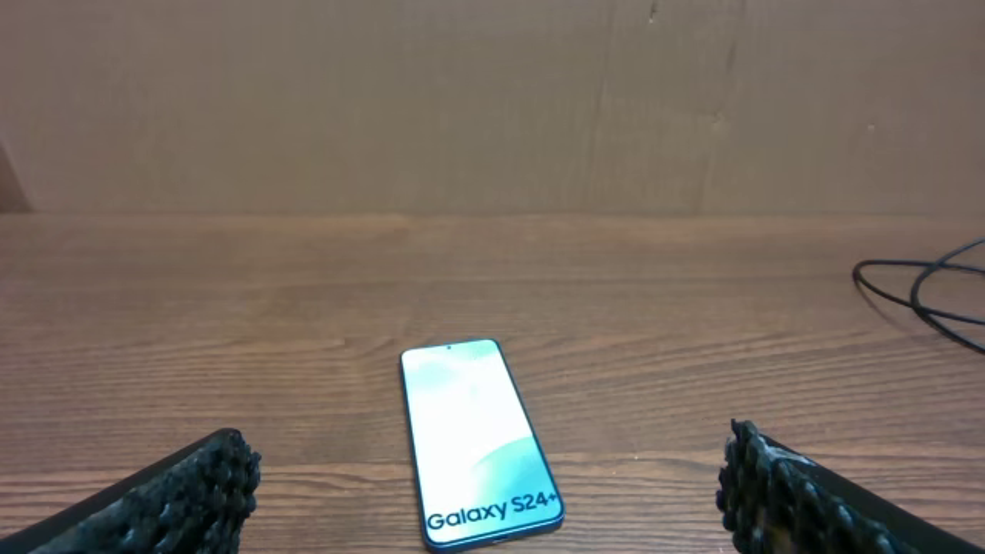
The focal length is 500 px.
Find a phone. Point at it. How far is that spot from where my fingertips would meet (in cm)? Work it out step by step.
Where the fingertips would meet: pixel (488, 454), depth ≈ 9.5 cm
Phone: pixel (487, 490), depth ≈ 27.3 cm
Forward = object depth − fingertip depth = 27.3 − 9.5 = 17.8 cm
Right of the fingertips ≈ -0.3 cm
Down from the fingertips ≈ 8.2 cm
Total distance = √(forward² + right² + down²) = √(17.8² + (-0.3)² + 8.2²) = 19.6 cm
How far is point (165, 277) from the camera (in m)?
0.48
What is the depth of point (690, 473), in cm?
29.7
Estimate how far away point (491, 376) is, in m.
0.35
